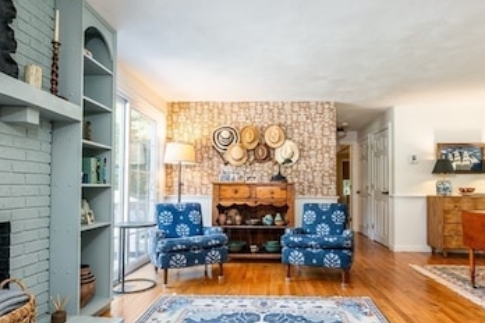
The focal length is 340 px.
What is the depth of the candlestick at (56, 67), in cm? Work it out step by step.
Edge pixels: (56, 41), (54, 94)
True size ≈ 33.6 cm
Apparent size = √((56 - 54)² + (94 - 41)²) = 53 px
Depth = focal length · true size / apparent size = 340 · 33.6 / 53 = 215.5 cm
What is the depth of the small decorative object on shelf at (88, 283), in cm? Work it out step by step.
Edge pixels: (85, 263), (85, 306)
True size ≈ 30.5 cm
Apparent size = 306 - 263 = 43 px
Depth = focal length · true size / apparent size = 340 · 30.5 / 43 = 241.2 cm
